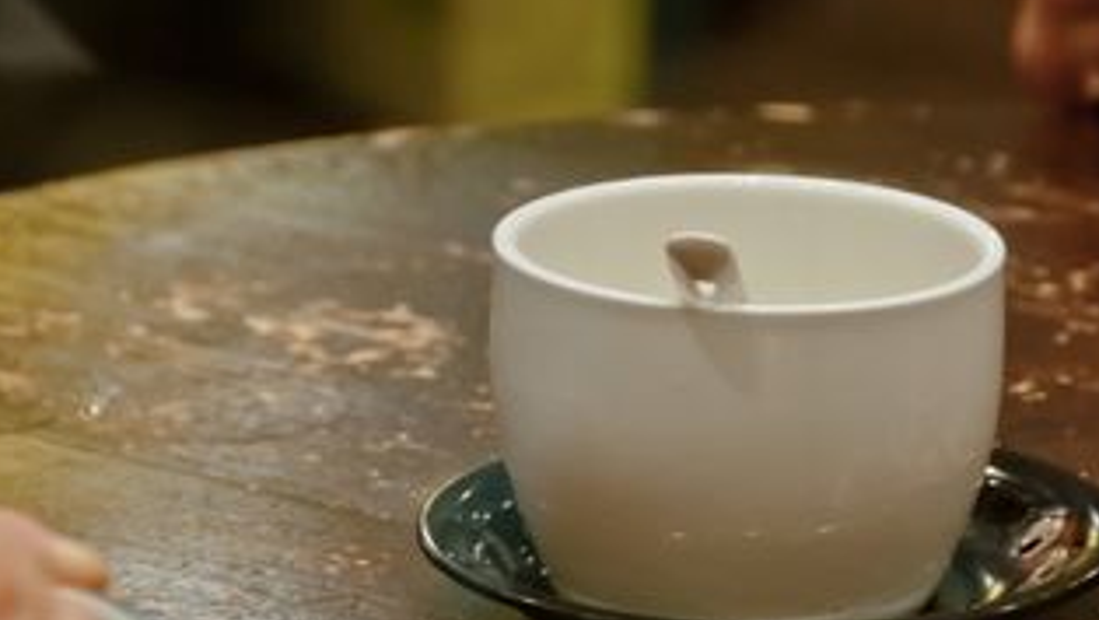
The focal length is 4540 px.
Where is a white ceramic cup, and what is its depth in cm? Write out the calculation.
Position in the image: (747, 394)
Edges: (495, 387), (999, 401)
Span in pixels = √((999 - 495)² + (401 - 387)²) = 504 px
Actual span ≈ 10.3 cm
Distance from the camera = focal length × actual span / span in pixels = 4540 × 10.3 / 504 = 92.8 cm
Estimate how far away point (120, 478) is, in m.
1.01
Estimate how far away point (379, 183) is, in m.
1.24
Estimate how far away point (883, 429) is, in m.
0.92
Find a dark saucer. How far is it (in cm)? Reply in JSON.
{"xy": [978, 583], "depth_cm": 95.9}
